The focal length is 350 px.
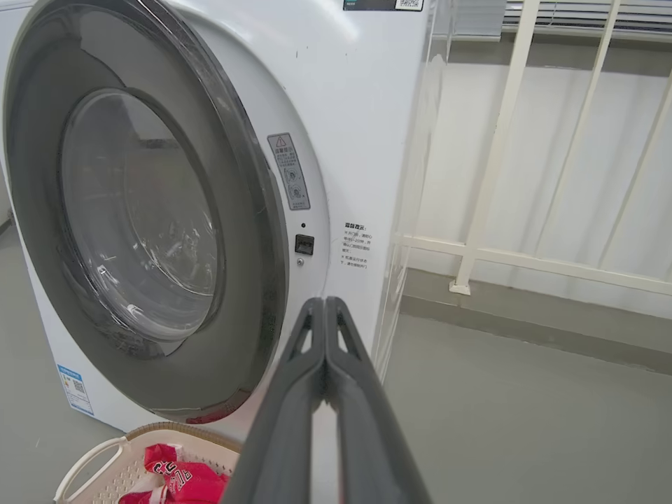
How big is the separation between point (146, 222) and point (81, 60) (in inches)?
8.73

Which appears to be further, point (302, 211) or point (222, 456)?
point (222, 456)

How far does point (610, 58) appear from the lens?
3.156 ft

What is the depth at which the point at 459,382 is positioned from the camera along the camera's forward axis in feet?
2.860

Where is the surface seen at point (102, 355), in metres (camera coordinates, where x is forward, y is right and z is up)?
(0.485, -0.356, -0.157)

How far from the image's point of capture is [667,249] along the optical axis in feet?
3.526

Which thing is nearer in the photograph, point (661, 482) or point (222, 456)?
point (222, 456)

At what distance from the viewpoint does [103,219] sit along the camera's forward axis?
1.592 feet

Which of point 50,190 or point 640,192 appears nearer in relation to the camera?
point 50,190

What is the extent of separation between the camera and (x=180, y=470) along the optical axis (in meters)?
0.467

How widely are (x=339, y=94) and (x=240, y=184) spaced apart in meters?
0.124

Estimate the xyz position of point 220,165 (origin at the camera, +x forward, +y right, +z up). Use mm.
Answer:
(289, -102, 75)

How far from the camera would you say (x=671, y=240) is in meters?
1.064

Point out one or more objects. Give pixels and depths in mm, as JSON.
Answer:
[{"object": "warning label", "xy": [288, 173], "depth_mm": 366}, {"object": "white railing", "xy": [530, 258], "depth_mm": 1090}, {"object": "small dark latch socket", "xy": [304, 243], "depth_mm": 387}]

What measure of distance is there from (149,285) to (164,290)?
2.6cm

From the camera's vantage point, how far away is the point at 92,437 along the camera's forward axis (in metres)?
0.613

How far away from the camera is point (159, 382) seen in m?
0.451

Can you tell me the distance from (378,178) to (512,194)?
3.172 ft
